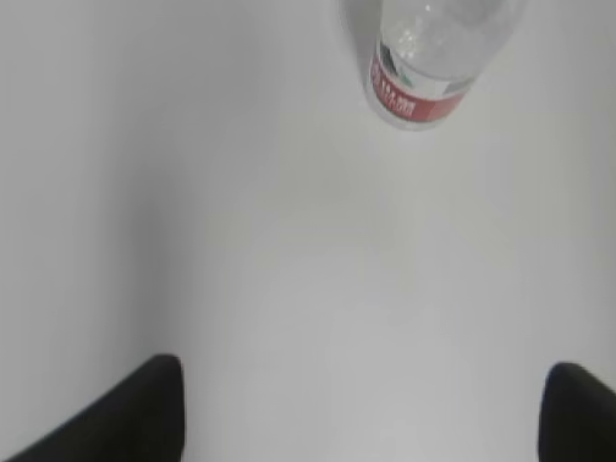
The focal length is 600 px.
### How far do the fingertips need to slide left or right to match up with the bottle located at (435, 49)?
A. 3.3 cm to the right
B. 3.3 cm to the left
A. 3.3 cm to the right

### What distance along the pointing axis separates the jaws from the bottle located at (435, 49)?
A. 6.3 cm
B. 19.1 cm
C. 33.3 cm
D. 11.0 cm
B. 19.1 cm

